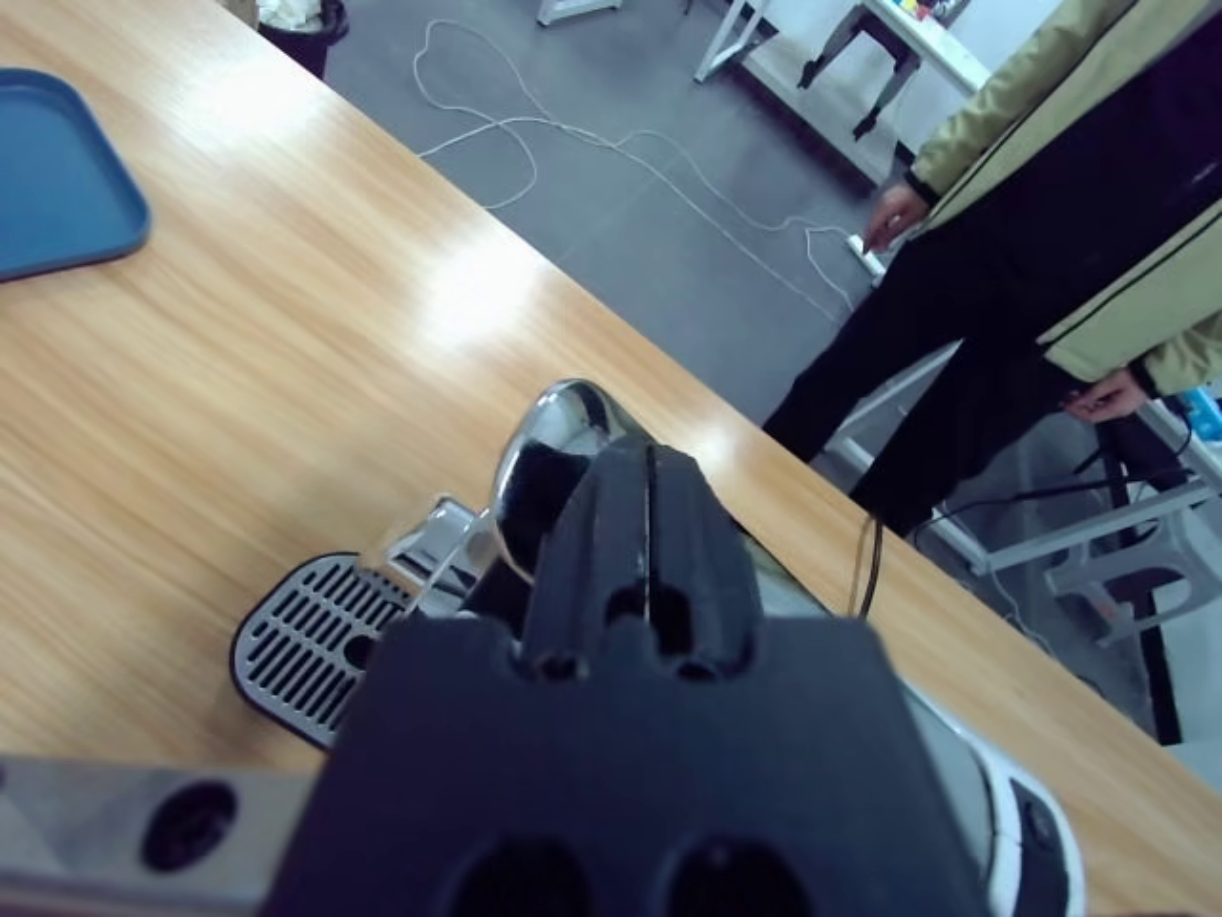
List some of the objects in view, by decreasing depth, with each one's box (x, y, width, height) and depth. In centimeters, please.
- white desk: [695, 0, 294, 94]; 250.1 cm
- white plastic stool: [1044, 510, 178, 136]; 187.5 cm
- blue tray: [0, 69, 151, 212]; 31.7 cm

